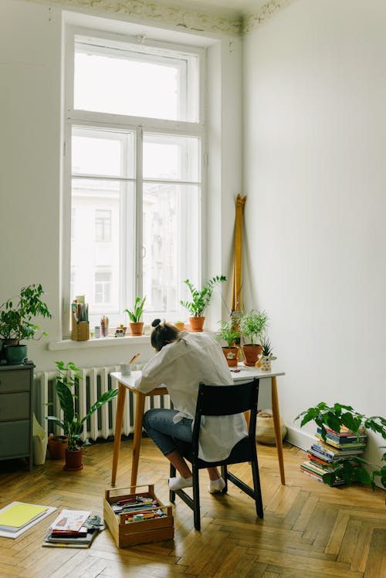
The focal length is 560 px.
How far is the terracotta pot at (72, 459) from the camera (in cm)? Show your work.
Endpoints: (73, 449), (73, 471)
Physical size ≈ 15.8 cm
Apparent size = 471 − 449 = 22 px
Distance from the camera = focal length × physical size ÷ apparent size = 560 × 15.8 ÷ 22 = 402.2 cm
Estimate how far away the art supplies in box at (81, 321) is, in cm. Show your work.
Endpoints: (80, 296), (80, 341)
Physical size ≈ 38.1 cm
Apparent size = 341 − 296 = 45 px
Distance from the camera = focal length × physical size ÷ apparent size = 560 × 38.1 ÷ 45 = 474.1 cm
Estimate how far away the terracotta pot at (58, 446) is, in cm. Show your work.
Endpoints: (57, 435), (57, 460)
Physical size ≈ 19.2 cm
Apparent size = 460 − 435 = 25 px
Distance from the camera = focal length × physical size ÷ apparent size = 560 × 19.2 ÷ 25 = 430.1 cm
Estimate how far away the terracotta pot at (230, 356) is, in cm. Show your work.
Endpoints: (231, 346), (231, 367)
Physical size ≈ 16.1 cm
Apparent size = 367 − 346 = 21 px
Distance from the camera = focal length × physical size ÷ apparent size = 560 × 16.1 ÷ 21 = 429.3 cm
